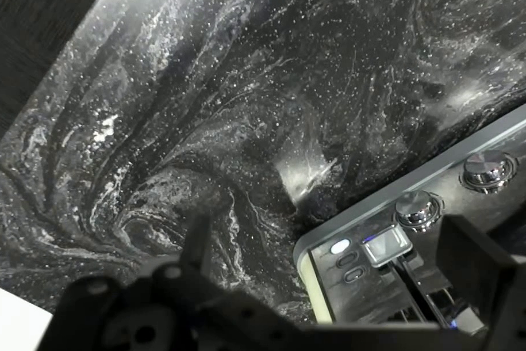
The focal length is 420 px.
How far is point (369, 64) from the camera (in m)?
0.325
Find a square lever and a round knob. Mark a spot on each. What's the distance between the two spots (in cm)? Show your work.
Square lever: at (386, 246), depth ≈ 29.9 cm
Round knob: at (417, 208), depth ≈ 31.3 cm
Offset across the image ≈ 3.8 cm
Depth offset = 31.3 − 29.9 = 1.4 cm
Total distance = √(offset across the image² + depth offset²) = √(3.8² + 1.4²) = 4.0 cm
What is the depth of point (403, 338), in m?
0.092
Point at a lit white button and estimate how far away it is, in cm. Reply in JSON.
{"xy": [340, 246], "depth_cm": 34.8}
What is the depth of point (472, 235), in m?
0.139
